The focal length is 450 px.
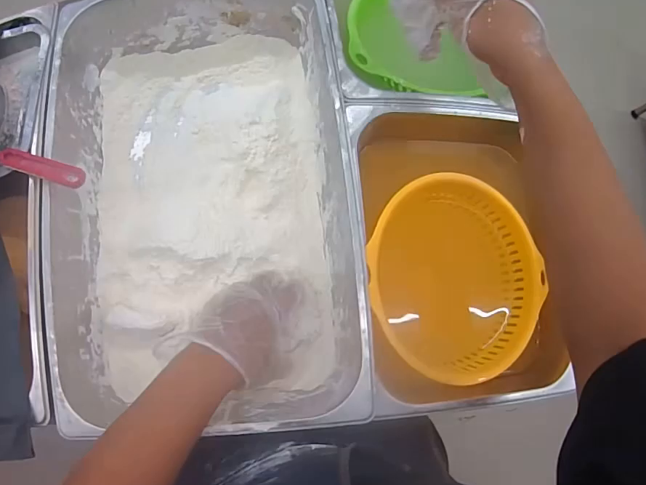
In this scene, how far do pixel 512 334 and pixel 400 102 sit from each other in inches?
11.50

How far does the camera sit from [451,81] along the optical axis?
515 millimetres

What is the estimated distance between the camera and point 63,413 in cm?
36.8

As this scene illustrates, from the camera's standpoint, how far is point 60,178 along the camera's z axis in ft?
1.307

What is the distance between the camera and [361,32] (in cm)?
52.1

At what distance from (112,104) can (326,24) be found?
1.020 ft

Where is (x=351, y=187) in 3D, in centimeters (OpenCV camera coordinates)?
(2.9, -5.5, 44.6)

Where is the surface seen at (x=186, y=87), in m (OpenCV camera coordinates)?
(-0.185, -0.226, 0.591)

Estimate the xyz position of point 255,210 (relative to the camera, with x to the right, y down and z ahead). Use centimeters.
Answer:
(-8.2, -4.0, 54.9)

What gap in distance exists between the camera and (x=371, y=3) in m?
0.523

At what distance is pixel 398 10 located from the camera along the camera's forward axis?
16.32 inches

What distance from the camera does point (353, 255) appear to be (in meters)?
0.432

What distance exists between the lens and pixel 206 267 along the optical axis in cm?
51.4

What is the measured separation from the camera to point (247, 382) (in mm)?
393
